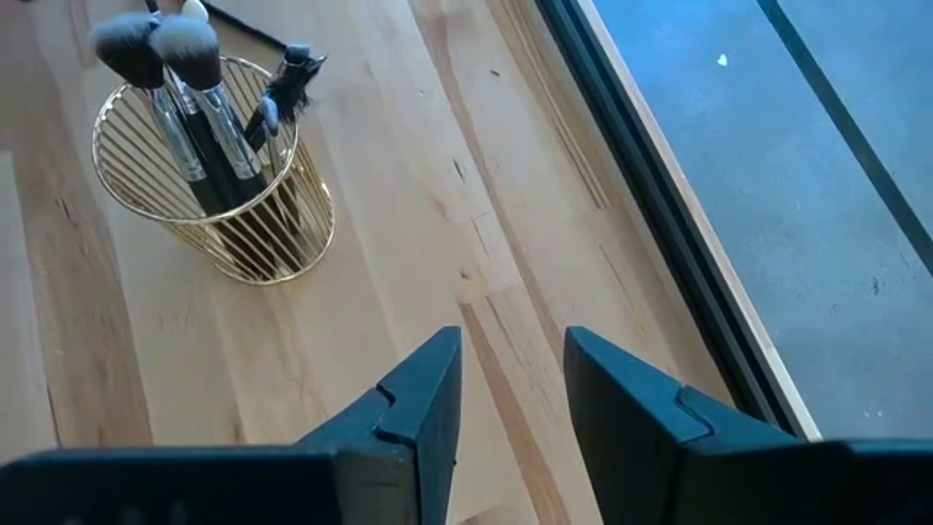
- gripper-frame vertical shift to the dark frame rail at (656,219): Down 1 in.
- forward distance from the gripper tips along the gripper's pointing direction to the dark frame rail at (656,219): 8 in.
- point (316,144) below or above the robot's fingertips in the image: Above.
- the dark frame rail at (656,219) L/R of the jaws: Right.
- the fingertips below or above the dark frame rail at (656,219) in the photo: Below.
